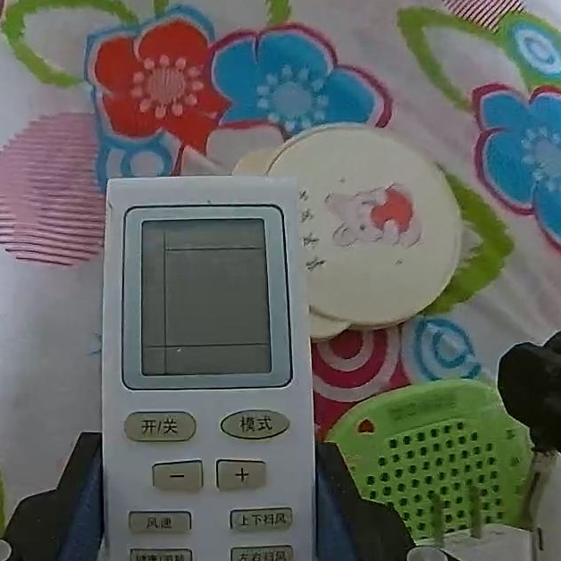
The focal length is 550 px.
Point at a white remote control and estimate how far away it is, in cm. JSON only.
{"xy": [205, 288], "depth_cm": 11.4}
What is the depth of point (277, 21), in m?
0.21
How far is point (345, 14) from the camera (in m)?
0.21
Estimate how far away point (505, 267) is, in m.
0.18
